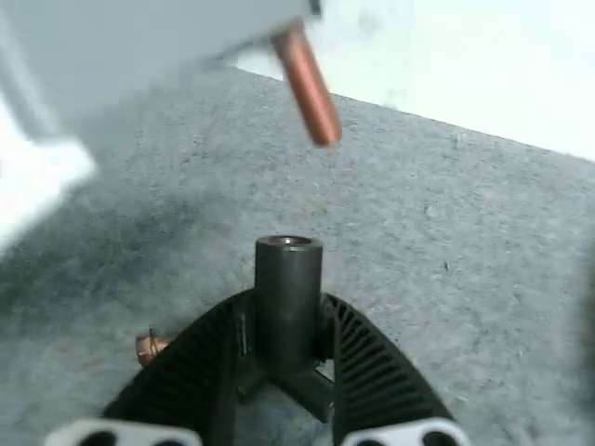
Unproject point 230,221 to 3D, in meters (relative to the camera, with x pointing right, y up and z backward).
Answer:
(-0.059, 0.001, -0.312)

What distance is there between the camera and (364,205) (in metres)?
0.33

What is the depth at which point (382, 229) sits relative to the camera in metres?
0.31

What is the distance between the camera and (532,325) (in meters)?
0.25

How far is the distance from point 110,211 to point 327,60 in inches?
11.72

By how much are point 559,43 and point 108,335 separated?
16.37 inches

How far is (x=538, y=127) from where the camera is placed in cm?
40.9

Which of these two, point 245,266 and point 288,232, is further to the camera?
point 288,232

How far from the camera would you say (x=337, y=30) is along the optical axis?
0.46 m

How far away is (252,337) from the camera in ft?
0.39

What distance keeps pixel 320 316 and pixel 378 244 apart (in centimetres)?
18.7

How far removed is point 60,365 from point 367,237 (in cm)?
20.3

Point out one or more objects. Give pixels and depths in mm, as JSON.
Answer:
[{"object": "dark tubular sleeve", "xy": [288, 279], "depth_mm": 115}]

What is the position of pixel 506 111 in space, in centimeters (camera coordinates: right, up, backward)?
(19.5, 11.1, -41.5)

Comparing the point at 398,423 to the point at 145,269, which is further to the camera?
the point at 145,269

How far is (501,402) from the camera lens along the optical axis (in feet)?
0.70

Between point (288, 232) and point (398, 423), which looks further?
point (288, 232)

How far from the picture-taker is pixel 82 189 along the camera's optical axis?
1.107ft
